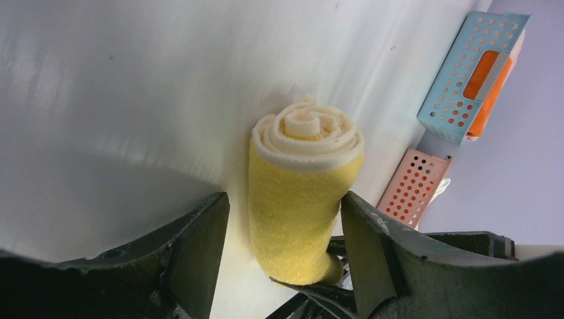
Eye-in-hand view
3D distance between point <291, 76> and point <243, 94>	3.5 cm.
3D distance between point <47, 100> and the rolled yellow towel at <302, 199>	9.3 cm.
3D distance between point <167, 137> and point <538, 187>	81.7 cm.
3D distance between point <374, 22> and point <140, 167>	18.4 cm.
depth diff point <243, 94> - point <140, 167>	2.6 cm.
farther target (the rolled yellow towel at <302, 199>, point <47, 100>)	The rolled yellow towel at <302, 199>.
